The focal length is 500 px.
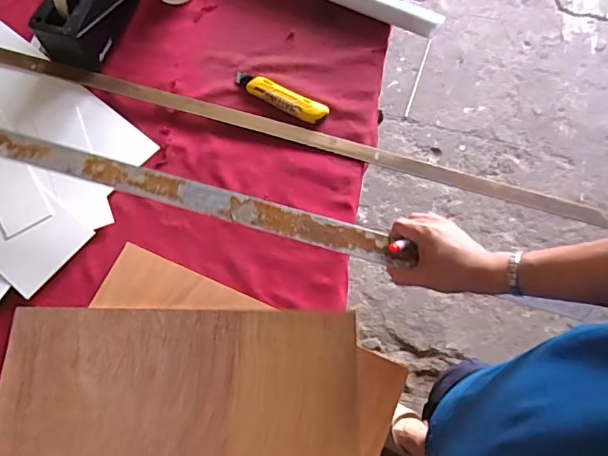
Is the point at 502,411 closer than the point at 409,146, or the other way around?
the point at 502,411

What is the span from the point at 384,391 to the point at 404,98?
1.280 meters

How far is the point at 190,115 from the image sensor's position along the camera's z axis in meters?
0.726

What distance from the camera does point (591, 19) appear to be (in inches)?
70.68

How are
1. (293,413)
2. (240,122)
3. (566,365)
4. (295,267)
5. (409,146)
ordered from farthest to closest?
(409,146)
(240,122)
(295,267)
(293,413)
(566,365)

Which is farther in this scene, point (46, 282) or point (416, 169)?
point (416, 169)

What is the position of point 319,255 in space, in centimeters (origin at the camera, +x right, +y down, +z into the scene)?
(2.0, 3.7, 65.4)

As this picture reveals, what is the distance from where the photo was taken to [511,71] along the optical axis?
1712mm

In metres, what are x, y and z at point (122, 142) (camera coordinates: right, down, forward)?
(-0.264, -0.125, 0.716)

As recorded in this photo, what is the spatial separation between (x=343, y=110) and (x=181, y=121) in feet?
0.789

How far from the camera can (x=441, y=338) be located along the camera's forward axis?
138.9 cm

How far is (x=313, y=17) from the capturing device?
80.6 cm

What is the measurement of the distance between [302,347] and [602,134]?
148.5 cm

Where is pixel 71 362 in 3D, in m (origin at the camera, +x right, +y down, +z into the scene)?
(-0.283, 0.163, 0.596)

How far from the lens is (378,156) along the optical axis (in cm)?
71.1

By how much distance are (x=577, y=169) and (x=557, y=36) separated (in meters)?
0.531

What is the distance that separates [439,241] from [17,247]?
21.16 inches

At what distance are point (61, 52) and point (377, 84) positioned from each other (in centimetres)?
48.2

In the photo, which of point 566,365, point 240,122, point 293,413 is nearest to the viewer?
point 566,365

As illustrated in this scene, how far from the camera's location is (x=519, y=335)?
1.382 meters

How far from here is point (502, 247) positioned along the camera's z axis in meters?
1.499

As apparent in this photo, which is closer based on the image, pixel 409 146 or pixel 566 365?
pixel 566 365

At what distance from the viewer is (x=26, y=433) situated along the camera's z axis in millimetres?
561
